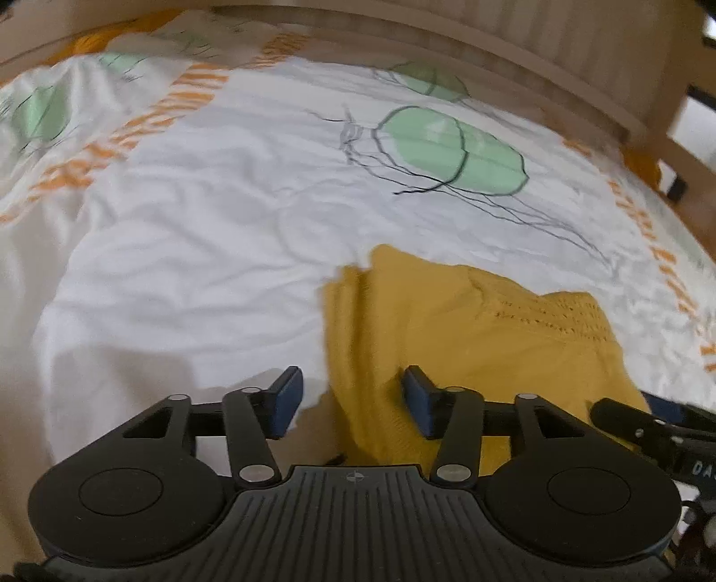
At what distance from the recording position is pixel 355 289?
0.613 ft

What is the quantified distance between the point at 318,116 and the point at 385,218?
0.811 feet

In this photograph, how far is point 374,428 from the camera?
136 mm

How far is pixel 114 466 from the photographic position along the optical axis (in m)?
0.053

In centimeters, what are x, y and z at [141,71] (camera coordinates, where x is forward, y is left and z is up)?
(39.5, 37.6, 40.4)

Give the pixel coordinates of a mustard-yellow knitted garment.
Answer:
[474, 340]

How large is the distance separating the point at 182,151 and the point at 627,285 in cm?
51.1

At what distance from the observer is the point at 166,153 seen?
0.278 metres

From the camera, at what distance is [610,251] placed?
0.337 m

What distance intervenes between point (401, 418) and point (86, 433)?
0.147 metres

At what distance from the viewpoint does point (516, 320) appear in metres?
0.178

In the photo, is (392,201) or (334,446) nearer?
(334,446)

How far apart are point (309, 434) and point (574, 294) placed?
210 mm

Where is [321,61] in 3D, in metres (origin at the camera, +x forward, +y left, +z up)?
(0.681, 0.080, 0.600)

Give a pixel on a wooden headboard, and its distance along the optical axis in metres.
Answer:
(448, 40), 0.821 metres

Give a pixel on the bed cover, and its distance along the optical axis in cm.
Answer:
(224,250), 20.9 cm

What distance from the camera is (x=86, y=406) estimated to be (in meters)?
0.115

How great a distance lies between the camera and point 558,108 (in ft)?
2.785

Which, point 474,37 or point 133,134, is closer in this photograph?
point 133,134

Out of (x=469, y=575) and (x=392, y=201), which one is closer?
(x=469, y=575)
